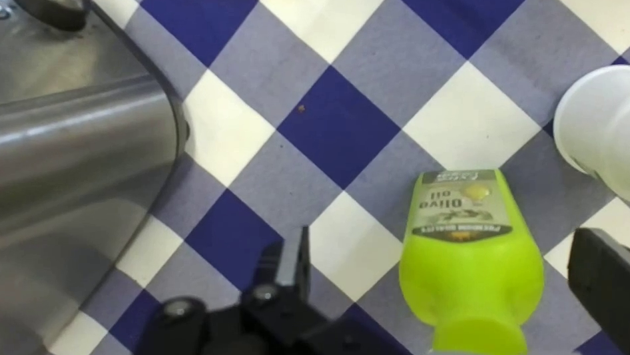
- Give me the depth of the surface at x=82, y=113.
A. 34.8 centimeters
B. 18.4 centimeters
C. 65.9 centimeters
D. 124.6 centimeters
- B
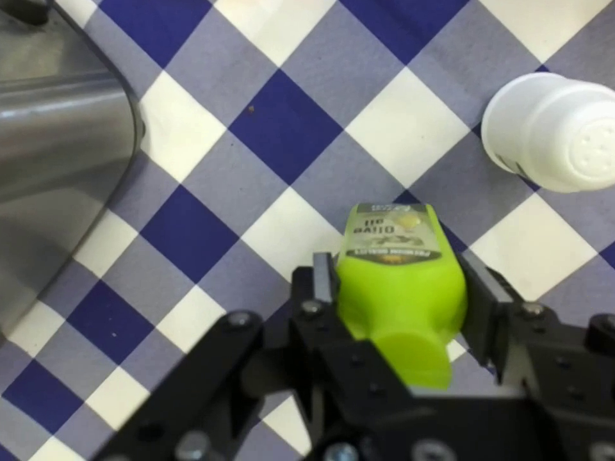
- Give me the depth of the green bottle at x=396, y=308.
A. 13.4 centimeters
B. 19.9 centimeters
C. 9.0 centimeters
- A
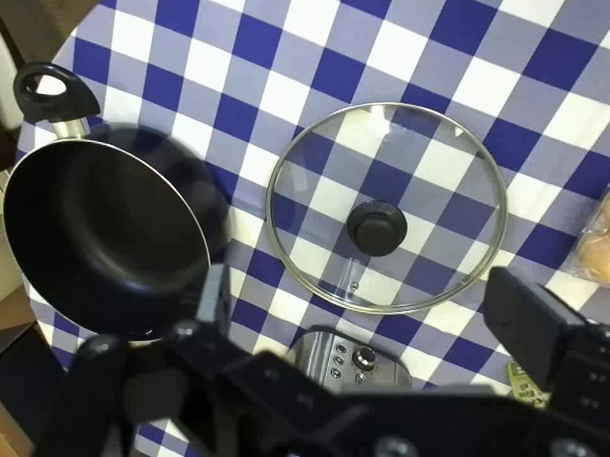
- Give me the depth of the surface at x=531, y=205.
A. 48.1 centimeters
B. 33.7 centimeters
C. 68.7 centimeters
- A
